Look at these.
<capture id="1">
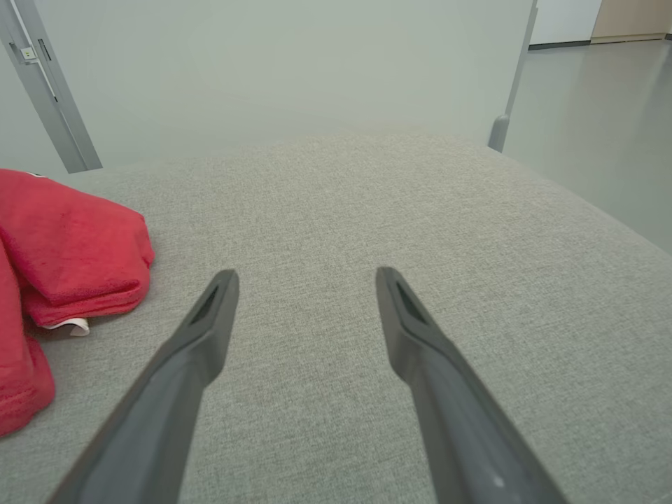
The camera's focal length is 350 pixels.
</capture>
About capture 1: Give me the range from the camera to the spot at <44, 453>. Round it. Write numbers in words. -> fifteen centimetres
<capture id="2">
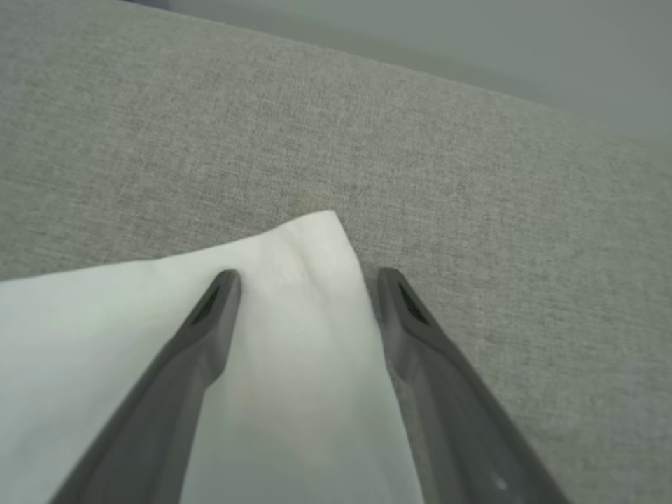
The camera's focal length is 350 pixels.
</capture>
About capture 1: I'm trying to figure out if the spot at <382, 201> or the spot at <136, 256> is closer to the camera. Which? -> the spot at <136, 256>
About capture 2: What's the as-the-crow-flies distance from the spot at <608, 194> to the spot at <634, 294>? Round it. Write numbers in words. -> four centimetres
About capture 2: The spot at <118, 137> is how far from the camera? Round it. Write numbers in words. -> eleven centimetres
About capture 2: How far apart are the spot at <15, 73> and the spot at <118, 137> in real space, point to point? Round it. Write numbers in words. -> five centimetres
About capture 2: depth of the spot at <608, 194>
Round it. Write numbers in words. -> sixteen centimetres
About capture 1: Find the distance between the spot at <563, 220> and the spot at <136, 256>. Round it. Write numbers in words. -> thirty-four centimetres
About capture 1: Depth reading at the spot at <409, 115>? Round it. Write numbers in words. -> eighty-four centimetres
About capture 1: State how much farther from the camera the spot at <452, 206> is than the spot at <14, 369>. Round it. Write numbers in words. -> seventeen centimetres
